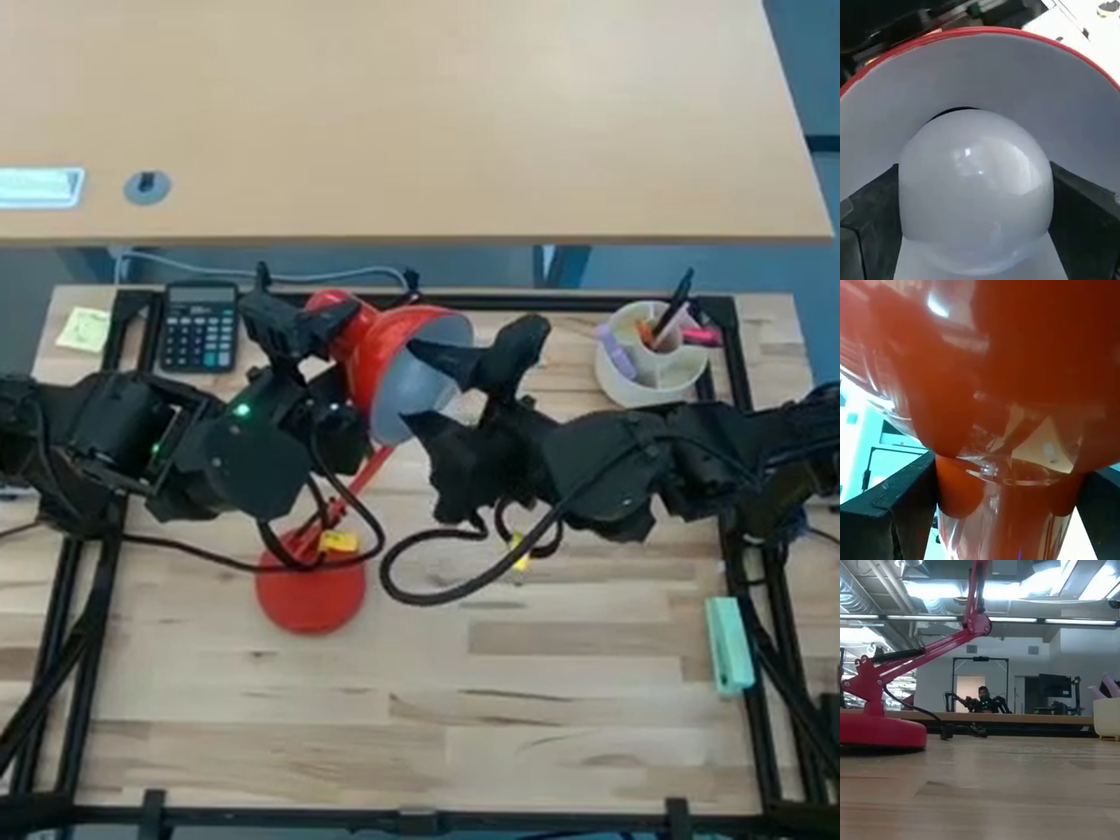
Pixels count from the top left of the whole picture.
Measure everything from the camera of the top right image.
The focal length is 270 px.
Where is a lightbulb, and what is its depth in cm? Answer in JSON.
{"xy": [974, 186], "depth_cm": 7.6}
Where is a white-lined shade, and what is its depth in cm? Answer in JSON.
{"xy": [972, 88], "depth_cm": 9.8}
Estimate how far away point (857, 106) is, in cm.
9.5
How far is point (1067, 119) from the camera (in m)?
0.101
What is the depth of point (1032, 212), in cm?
7.9
